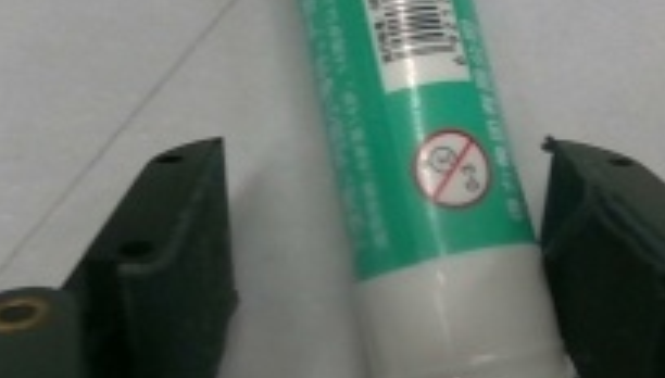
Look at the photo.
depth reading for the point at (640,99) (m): 0.117
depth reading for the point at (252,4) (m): 0.121
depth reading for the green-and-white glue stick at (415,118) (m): 0.090
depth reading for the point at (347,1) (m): 0.096
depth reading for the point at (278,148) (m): 0.115
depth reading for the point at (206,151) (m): 0.093
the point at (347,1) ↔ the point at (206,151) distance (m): 0.027
